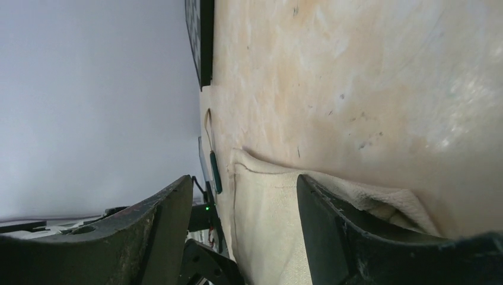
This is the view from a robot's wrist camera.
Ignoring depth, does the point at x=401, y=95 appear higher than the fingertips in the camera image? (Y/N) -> Y
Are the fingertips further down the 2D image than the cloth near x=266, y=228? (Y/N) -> N
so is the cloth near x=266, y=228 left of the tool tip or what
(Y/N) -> N
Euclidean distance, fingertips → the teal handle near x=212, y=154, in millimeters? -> 383 millimeters
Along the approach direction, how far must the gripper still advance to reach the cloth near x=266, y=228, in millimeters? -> 6 millimeters
